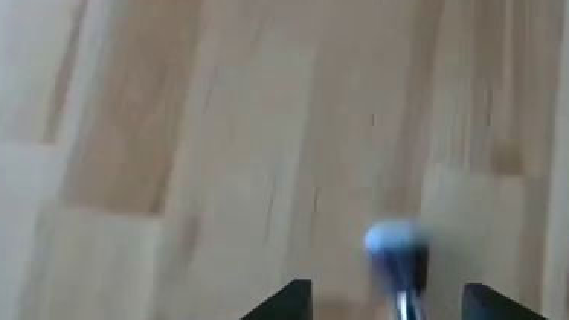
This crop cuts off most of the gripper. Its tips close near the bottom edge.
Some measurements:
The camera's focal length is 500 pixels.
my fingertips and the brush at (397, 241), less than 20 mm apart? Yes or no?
no
